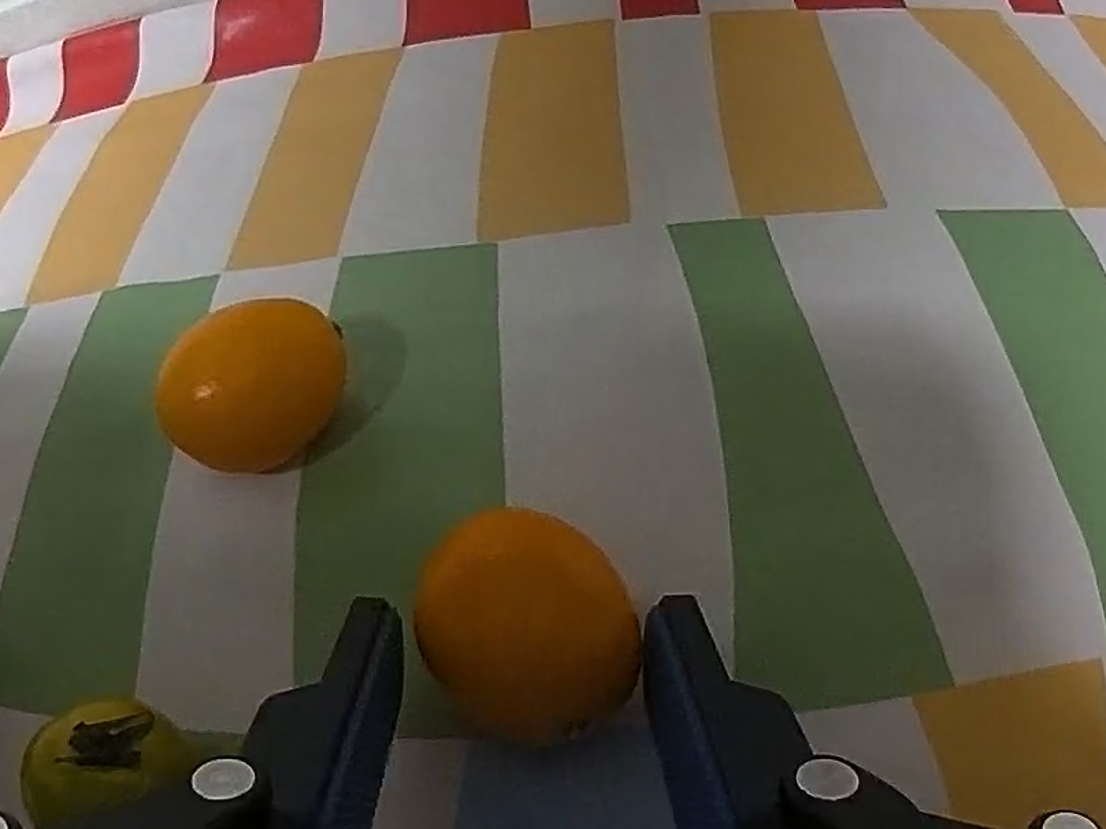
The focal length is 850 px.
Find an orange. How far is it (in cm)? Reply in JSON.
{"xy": [520, 616], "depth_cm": 10.9}
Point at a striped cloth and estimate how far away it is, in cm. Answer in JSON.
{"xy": [1053, 437], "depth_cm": 14.3}
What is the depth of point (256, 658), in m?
0.14
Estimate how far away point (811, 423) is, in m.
0.15
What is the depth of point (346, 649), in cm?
10.4
